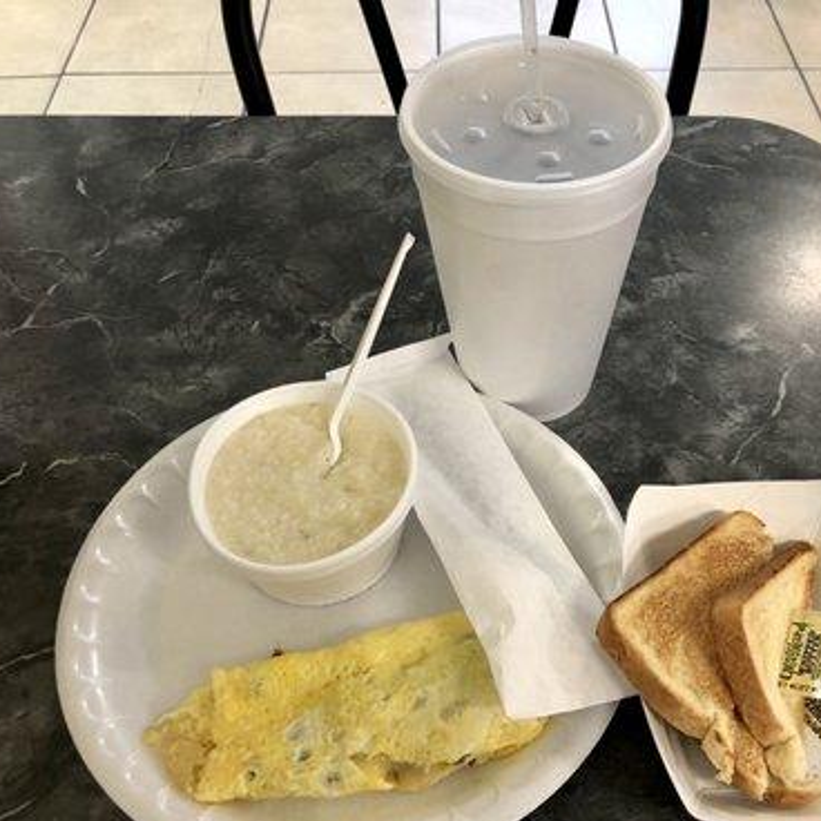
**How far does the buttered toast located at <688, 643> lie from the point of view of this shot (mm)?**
The camera is 580 mm from the buttered toast located at <688, 643>.

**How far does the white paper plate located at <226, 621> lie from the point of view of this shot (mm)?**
The camera is 614 mm from the white paper plate located at <226, 621>.

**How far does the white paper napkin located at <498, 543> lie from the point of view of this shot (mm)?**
The camera is 611 mm from the white paper napkin located at <498, 543>.

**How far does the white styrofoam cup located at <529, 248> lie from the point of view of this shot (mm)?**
The camera is 599 mm from the white styrofoam cup located at <529, 248>.

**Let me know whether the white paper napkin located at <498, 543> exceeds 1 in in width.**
Yes

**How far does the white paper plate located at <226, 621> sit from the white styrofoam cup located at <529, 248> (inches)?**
Best guess: 8 in.

